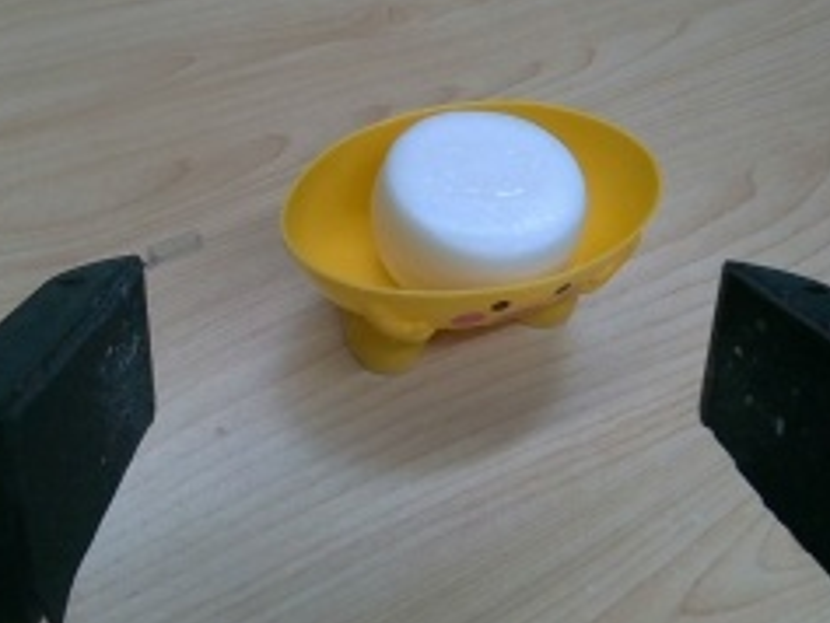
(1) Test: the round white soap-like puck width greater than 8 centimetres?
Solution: Nope.
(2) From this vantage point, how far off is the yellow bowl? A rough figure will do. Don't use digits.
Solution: Twenty-two centimetres.
